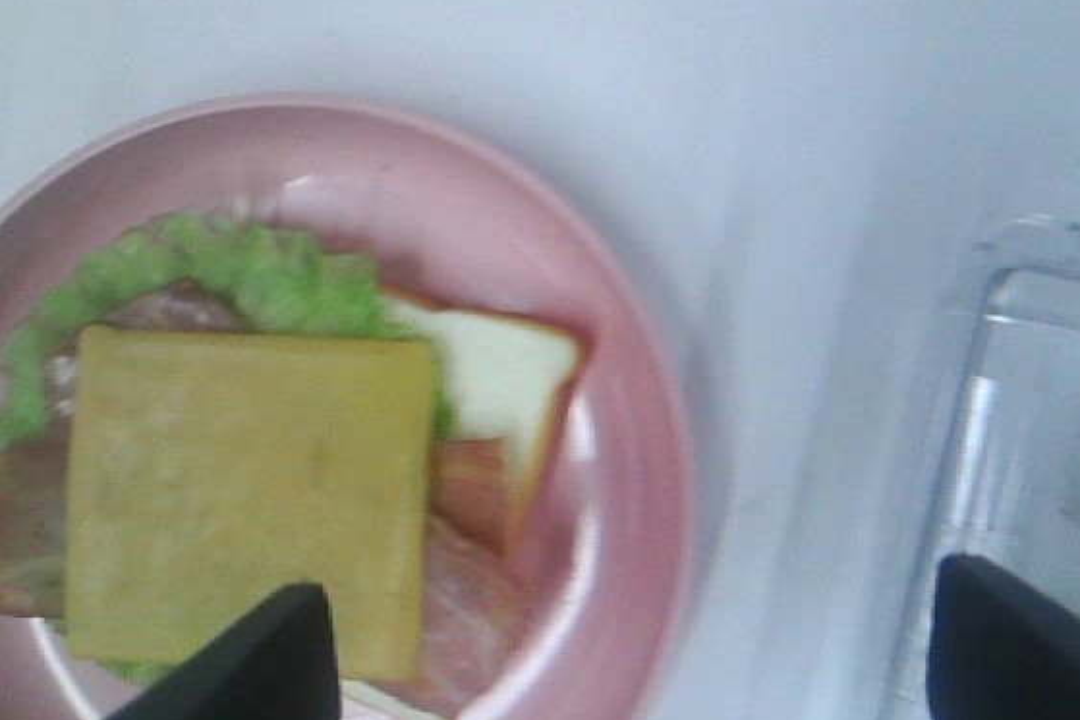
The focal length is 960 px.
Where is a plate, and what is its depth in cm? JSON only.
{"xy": [464, 228], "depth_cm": 25.8}
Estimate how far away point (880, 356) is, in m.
0.27
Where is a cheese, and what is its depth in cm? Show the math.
Pixel: (244, 466)
Opposite edges: (67, 491), (424, 512)
Span in pixels = √((424 − 67)² + (512 − 491)²) = 358 px
True span ≈ 8.8 cm
Distance from the camera = focal length × true span / span in pixels = 960 × 8.8 / 358 = 23.6 cm
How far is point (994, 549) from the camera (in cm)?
26.9
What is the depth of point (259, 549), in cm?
23.2
